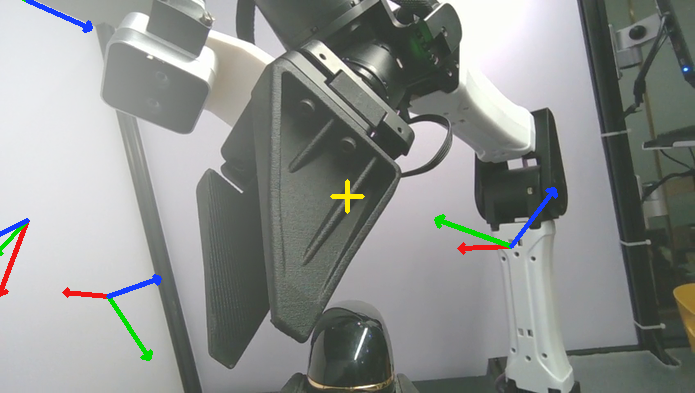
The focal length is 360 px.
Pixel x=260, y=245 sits 16.6 cm from the camera.
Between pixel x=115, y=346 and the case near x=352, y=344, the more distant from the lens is pixel x=115, y=346.
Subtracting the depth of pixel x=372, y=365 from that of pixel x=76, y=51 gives 67.8 cm.
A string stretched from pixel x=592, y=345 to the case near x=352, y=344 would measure 82.4 cm.
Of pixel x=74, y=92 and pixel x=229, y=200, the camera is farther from pixel x=74, y=92.
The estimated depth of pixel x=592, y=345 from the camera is 70.2 cm.
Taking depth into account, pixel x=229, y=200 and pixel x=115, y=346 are 77.1 cm apart.
